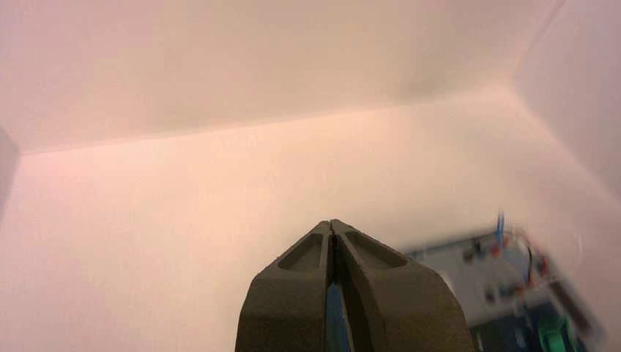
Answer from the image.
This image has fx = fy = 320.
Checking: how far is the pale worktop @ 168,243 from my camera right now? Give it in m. around 0.496 m
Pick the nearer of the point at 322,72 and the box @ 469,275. the box @ 469,275
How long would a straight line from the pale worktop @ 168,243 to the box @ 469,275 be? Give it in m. around 0.443 m
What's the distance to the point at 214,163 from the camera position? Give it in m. around 0.594 m
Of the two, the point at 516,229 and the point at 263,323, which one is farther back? the point at 516,229
